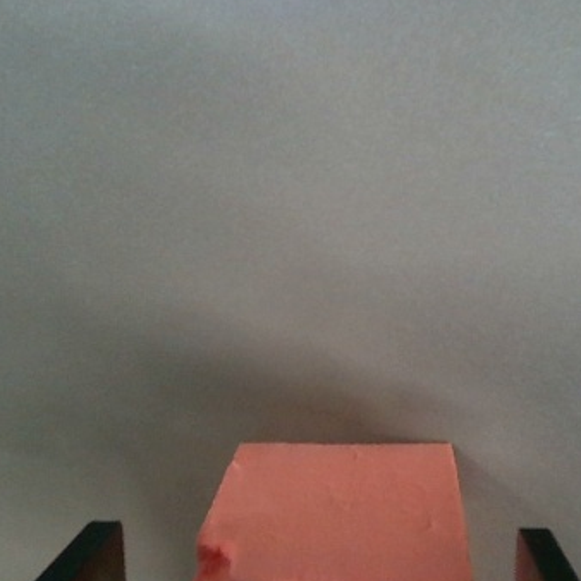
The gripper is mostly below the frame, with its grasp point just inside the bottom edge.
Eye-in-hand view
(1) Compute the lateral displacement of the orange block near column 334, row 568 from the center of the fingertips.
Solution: 0.4 cm to the right
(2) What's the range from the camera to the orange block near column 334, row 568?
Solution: 14.0 cm
